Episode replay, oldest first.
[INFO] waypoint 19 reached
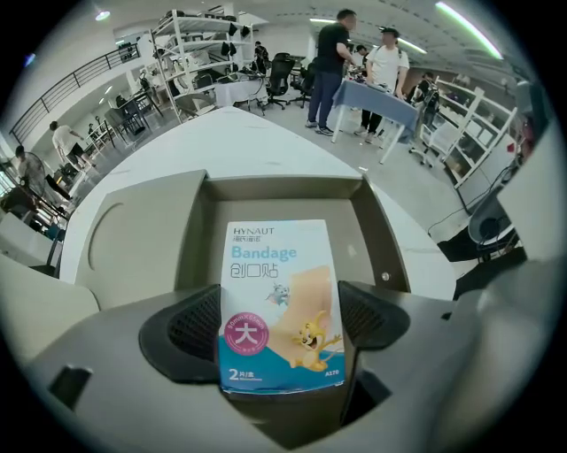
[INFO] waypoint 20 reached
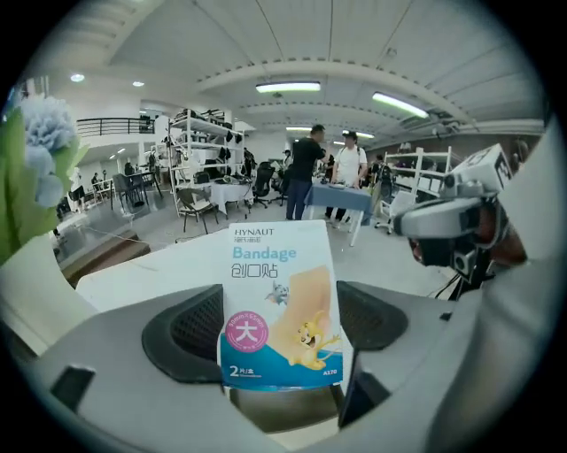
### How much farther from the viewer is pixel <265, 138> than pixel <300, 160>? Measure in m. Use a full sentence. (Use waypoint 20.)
The depth of pixel <265, 138> exceeds that of pixel <300, 160> by 2.84 m.

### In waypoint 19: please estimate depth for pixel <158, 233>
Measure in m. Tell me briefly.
From the lens, pixel <158, 233> is about 0.08 m away.

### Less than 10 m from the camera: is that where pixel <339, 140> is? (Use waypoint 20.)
Yep.

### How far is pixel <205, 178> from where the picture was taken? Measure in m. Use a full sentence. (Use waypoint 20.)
Relative to the camera, pixel <205, 178> sits at a depth of 2.58 m.

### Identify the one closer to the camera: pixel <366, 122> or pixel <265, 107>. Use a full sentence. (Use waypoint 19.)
Looking at pixel <366, 122> and pixel <265, 107>, what sits nearer the lens is pixel <366, 122>.

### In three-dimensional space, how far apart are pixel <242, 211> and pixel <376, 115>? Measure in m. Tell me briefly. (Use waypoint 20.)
distance from pixel <242, 211> to pixel <376, 115> is roughly 4.63 m

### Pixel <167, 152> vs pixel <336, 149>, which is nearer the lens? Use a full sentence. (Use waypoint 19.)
Between pixel <167, 152> and pixel <336, 149>, the one closer to the camera is pixel <167, 152>.

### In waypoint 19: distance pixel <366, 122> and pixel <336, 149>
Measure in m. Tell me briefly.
Straight-line distance, pixel <366, 122> to pixel <336, 149>: 0.93 m.

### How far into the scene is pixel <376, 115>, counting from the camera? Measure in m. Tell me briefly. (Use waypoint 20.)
The photo places pixel <376, 115> at a depth of 2.73 m.

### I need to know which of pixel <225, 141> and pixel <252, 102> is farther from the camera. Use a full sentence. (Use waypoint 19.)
Comparing pixel <252, 102> and pixel <225, 141>, the more distant object is pixel <252, 102>.

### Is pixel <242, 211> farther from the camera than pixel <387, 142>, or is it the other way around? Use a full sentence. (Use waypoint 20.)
Of pixel <242, 211> and pixel <387, 142>, the one farther from the camera is pixel <387, 142>.

